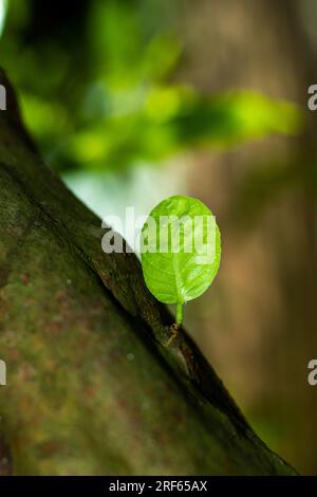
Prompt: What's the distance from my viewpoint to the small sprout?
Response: ~39.1cm.

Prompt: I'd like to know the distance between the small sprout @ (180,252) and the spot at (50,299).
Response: ~5.7cm.

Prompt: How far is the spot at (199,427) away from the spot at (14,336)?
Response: ~6.7cm.

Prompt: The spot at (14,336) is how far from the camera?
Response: ~35.1cm.

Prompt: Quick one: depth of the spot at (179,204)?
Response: ~39.2cm.

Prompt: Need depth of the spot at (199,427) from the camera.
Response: ~34.4cm.

